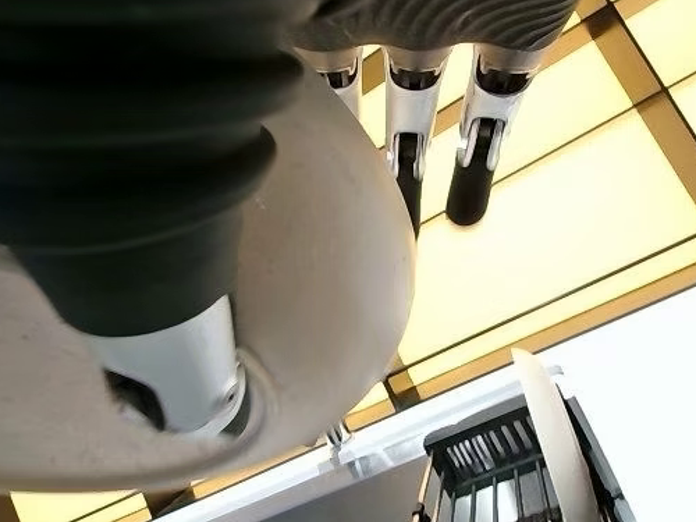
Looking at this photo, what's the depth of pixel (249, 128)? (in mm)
61 mm

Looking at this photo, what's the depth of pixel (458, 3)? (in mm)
83 mm

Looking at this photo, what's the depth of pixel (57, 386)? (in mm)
111 mm

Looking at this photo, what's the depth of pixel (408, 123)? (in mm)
168 mm

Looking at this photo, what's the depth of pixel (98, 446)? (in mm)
124 mm

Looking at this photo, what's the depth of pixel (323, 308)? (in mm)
127 mm

